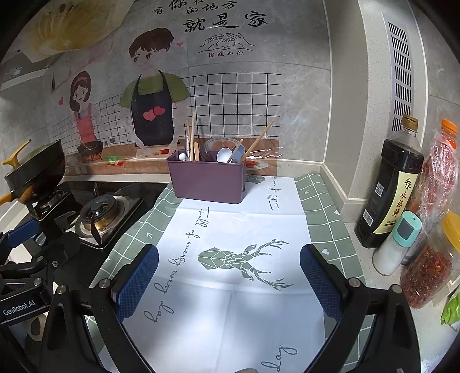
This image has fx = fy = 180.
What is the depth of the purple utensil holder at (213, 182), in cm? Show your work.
Physical size: about 18.5 cm
Edge pixels: (169, 172), (245, 181)
Apparent size = sqrt((245 - 169)^2 + (181 - 172)^2) = 77 px
Distance from the camera = focal length * physical size / apparent size = 180 * 18.5 / 77 = 43.2 cm
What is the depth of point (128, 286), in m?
0.07
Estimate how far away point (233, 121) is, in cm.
47.2
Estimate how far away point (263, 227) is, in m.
0.35
